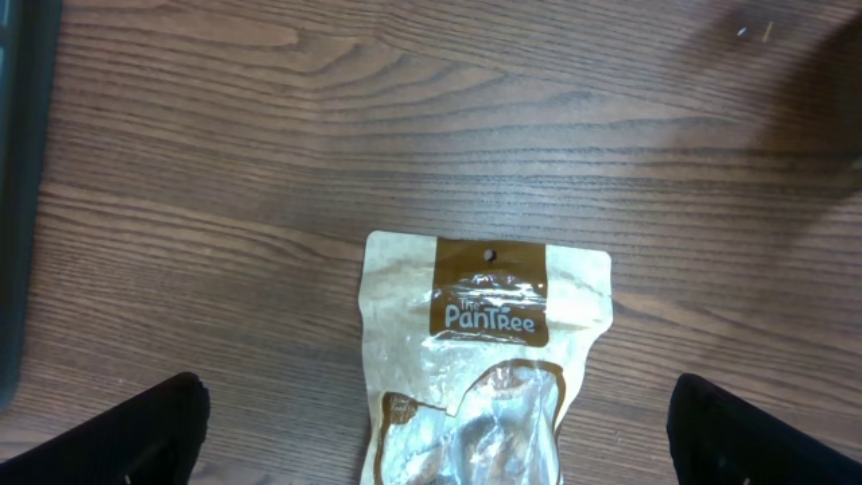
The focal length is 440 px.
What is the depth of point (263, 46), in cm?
26.7
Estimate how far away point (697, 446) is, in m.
0.078
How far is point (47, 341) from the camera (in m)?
0.276
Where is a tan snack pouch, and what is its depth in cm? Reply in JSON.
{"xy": [489, 310], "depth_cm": 26.0}
